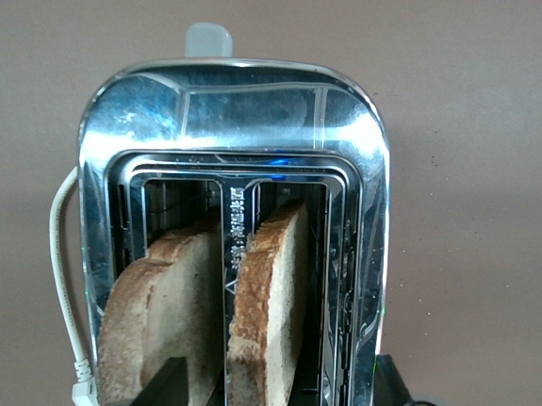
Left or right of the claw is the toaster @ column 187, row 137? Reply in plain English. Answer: To reach the toaster @ column 187, row 137, the hand has to go left.
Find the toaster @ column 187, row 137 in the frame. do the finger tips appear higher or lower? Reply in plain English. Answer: In the frame, the finger tips appear lower than the toaster @ column 187, row 137.
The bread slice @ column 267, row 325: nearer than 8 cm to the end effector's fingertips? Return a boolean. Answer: true
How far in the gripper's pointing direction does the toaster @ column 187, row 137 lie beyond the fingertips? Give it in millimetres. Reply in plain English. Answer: The approach-axis offset between the TCP and the toaster @ column 187, row 137 is 7 mm.
